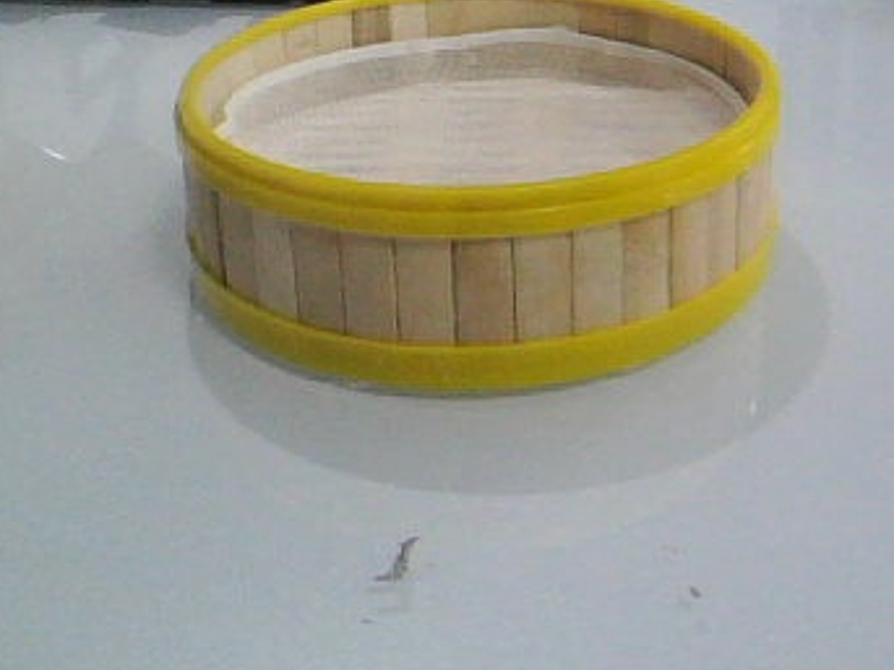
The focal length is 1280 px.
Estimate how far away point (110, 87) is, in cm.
65.7
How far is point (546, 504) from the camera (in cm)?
36.0
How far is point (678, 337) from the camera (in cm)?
42.0
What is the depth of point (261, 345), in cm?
42.2
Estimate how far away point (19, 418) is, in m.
0.40
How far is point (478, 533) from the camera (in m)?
0.35
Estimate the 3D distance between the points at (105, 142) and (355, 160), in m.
0.16
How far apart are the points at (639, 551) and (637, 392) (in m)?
0.07
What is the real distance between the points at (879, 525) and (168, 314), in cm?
25.2
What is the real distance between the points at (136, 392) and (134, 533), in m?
0.07
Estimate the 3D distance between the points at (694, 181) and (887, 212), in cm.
14.6
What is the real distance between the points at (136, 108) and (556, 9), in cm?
21.7
